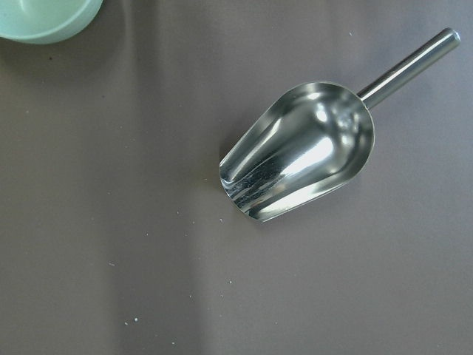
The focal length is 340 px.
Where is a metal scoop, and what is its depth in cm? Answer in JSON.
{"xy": [299, 152], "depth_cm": 31.2}
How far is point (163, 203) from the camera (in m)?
0.342
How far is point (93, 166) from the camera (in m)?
0.342
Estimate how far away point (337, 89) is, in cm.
29.9
